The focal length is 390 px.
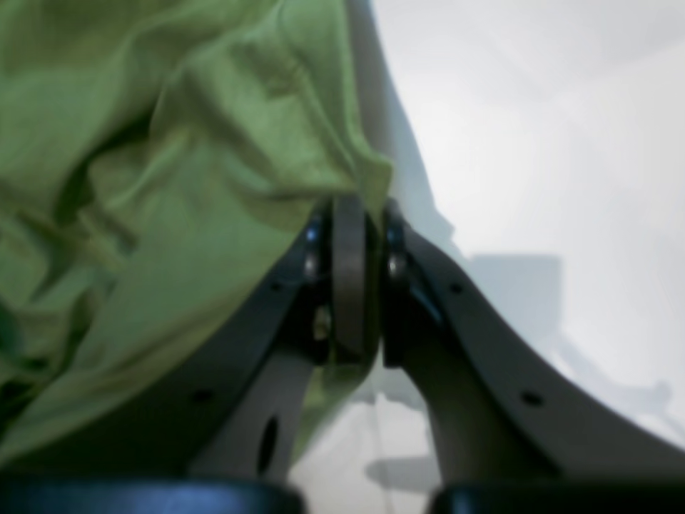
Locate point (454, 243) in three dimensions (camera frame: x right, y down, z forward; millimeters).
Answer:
(59, -7, 202)

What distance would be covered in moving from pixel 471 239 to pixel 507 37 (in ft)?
0.322

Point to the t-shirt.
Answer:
(121, 142)

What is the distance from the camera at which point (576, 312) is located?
0.189 m

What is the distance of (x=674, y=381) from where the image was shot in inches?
7.11

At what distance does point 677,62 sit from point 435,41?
0.357 ft

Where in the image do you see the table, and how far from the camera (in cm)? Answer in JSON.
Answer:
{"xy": [620, 178], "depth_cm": 17.7}

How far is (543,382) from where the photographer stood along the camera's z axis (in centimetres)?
5.8

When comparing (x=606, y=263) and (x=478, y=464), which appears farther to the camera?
(x=606, y=263)

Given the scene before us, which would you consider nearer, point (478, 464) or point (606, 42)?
point (478, 464)

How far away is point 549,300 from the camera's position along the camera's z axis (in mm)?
192

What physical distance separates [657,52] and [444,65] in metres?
0.095

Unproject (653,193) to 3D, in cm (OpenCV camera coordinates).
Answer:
(14.6, -3.0, 17.4)

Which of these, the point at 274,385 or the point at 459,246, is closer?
the point at 274,385

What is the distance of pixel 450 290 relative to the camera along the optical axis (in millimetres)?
82

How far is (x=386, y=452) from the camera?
0.741 ft

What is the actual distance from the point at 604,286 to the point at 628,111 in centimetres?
8.3

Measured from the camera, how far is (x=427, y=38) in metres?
0.192

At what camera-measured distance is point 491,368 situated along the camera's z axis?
0.200 feet
